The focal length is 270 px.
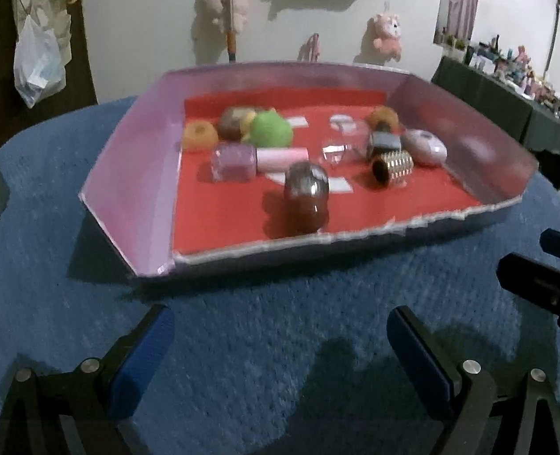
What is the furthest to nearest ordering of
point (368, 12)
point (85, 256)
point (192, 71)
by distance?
point (368, 12) → point (192, 71) → point (85, 256)

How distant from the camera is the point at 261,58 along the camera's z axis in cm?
108.1

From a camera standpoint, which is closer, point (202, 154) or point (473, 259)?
point (473, 259)

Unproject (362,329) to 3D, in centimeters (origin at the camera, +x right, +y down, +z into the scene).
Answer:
(4.4, 5.3, 13.2)

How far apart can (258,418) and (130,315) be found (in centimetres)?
8.7

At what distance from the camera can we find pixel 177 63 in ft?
3.365

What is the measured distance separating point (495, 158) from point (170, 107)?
345 millimetres

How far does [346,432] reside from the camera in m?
0.094

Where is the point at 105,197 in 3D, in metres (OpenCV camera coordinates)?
(-0.085, -0.015, 0.114)

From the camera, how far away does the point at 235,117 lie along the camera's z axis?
254 mm

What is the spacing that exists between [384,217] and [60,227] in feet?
0.841

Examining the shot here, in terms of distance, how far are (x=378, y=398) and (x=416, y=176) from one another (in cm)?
19.6

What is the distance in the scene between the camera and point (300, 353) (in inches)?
4.81

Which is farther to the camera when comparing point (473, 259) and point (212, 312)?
point (473, 259)

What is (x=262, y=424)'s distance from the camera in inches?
3.82

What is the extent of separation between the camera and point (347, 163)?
0.240 metres

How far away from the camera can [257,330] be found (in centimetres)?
13.0

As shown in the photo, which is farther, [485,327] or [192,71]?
[192,71]

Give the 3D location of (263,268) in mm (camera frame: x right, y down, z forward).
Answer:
(-9, 24, 157)

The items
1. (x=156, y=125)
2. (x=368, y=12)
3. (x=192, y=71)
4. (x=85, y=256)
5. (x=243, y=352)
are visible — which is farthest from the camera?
(x=368, y=12)

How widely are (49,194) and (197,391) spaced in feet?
0.787

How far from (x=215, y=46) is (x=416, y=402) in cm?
132.8

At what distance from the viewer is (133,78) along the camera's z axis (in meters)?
1.023
